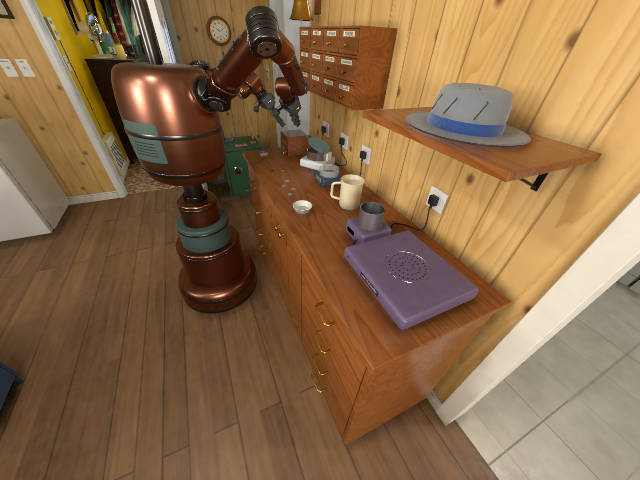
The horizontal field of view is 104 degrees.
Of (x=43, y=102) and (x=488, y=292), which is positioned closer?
(x=488, y=292)

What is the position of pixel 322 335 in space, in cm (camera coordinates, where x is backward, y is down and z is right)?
(-103.5, 39.2, 1.0)

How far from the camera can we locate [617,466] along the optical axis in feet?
3.85

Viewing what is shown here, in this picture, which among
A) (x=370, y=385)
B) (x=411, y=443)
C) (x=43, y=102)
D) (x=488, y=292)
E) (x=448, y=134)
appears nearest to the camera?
(x=448, y=134)

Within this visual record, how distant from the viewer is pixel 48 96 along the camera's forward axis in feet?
7.06

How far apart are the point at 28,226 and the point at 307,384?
266.4cm

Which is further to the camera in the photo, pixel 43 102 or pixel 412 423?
pixel 43 102

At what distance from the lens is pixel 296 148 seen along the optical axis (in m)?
1.68

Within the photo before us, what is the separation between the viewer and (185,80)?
99.0 centimetres

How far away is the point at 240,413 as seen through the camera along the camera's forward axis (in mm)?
1268

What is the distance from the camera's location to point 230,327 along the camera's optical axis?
163.6cm

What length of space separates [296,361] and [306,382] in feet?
0.43

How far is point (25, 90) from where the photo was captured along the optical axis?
2.08 meters

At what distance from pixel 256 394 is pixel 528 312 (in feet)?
4.19

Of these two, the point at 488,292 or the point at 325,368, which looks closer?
the point at 488,292

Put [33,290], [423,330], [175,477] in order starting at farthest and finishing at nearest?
[33,290] > [175,477] > [423,330]

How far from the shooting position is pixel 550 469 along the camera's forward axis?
1154mm

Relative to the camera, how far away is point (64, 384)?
1.33 meters

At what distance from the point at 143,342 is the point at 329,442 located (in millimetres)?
1216

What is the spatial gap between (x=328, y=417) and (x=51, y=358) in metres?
1.59

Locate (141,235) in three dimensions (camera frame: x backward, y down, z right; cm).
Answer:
(-232.0, -4.1, -164.4)

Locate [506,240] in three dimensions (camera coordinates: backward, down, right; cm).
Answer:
(-80.0, 0.2, 59.3)

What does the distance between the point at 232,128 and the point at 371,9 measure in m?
2.19
